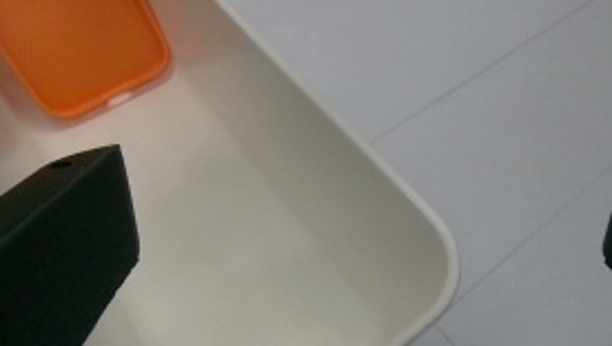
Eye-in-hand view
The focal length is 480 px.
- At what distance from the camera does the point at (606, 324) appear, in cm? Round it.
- 20 cm.
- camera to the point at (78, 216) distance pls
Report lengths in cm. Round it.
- 8 cm.
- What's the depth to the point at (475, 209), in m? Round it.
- 0.24 m.
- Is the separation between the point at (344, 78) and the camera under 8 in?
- No.
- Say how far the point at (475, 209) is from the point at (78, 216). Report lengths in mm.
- 202 mm.
